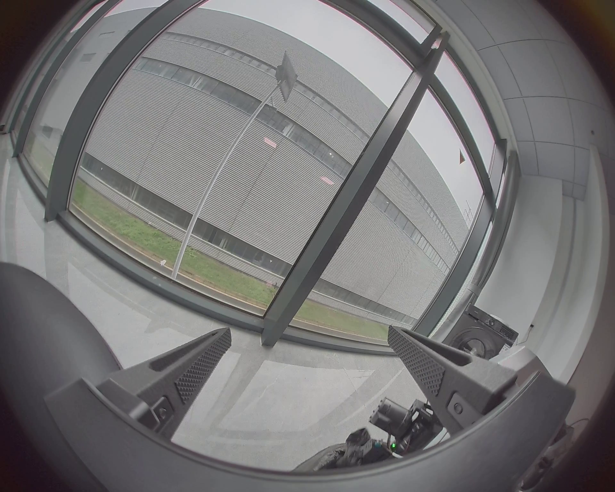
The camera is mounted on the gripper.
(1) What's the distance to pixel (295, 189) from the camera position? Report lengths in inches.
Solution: About 27.6in.
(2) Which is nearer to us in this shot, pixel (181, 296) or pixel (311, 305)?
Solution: Pixel (181, 296) is the nearer one.
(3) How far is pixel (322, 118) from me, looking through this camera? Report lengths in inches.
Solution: The depth is 24.8in.
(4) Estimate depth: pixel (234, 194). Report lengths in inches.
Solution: Roughly 25.0in from the viewpoint.
